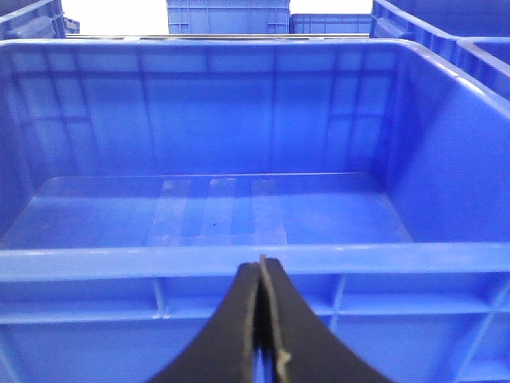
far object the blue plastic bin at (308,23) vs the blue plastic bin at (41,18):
The blue plastic bin at (308,23)
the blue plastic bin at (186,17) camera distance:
123.2 cm
